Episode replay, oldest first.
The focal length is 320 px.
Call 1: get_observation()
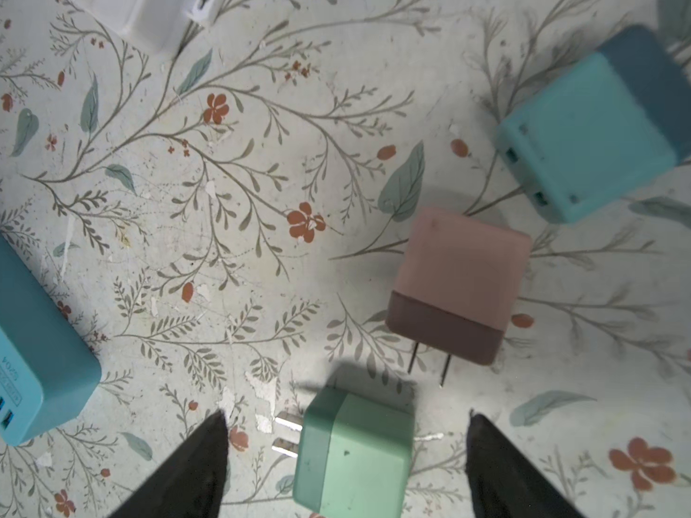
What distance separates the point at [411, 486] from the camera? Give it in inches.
5.9 in
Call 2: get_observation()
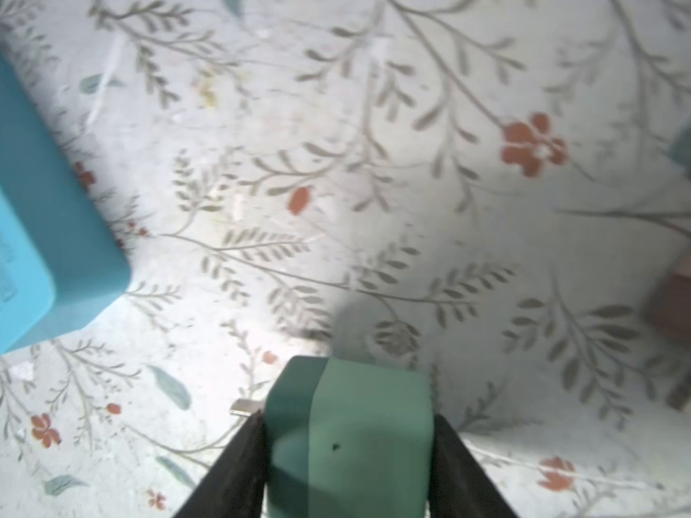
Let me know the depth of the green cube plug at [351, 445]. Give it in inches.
3.3 in
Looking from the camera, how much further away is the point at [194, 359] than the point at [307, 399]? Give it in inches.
2.1 in
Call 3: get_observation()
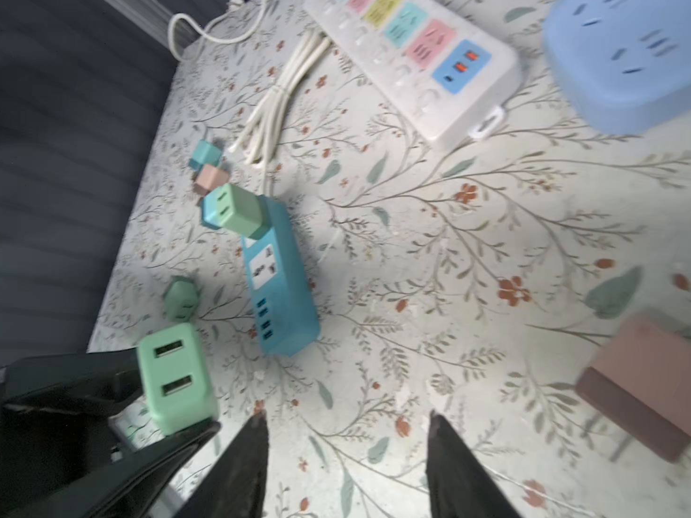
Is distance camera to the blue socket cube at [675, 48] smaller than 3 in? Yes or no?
no
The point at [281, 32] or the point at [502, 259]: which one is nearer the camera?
the point at [502, 259]
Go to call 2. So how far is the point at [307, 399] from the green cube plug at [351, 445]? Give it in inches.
0.6 in
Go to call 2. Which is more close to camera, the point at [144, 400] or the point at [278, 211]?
the point at [278, 211]
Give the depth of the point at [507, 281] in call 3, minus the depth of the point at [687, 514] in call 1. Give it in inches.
3.5 in
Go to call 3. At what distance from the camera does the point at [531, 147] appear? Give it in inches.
8.6 in
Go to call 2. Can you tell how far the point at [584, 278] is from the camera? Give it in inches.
4.0 in
